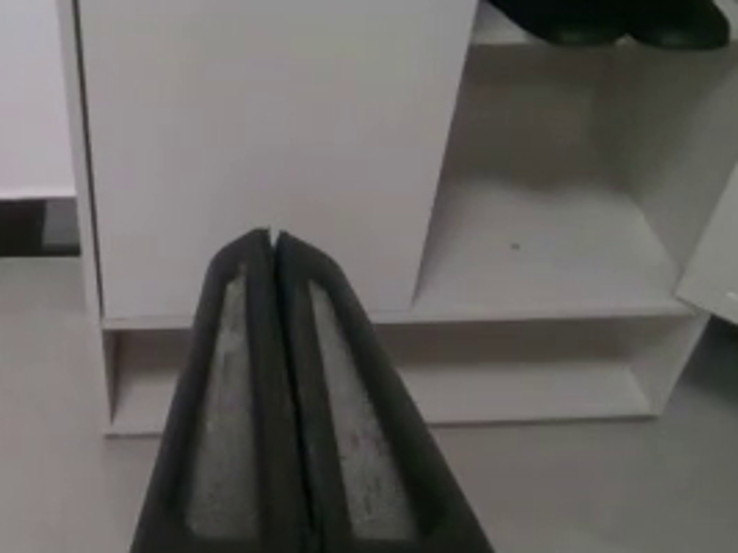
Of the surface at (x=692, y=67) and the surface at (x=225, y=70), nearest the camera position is the surface at (x=225, y=70).
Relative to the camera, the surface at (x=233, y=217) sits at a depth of 68.0 cm.
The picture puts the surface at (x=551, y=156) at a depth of 100.3 cm.
